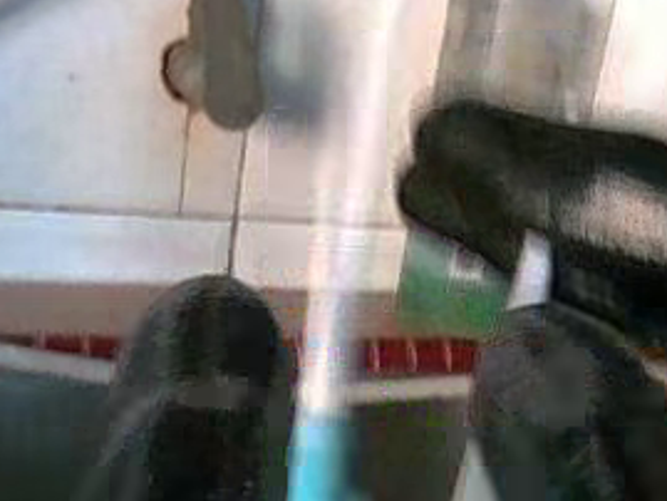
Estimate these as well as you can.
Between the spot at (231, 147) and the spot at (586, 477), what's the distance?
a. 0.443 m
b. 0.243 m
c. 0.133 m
a
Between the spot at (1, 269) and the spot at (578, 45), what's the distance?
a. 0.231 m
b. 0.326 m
b
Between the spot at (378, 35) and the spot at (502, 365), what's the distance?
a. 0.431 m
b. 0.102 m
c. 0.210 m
a
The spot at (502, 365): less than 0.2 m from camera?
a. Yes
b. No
a
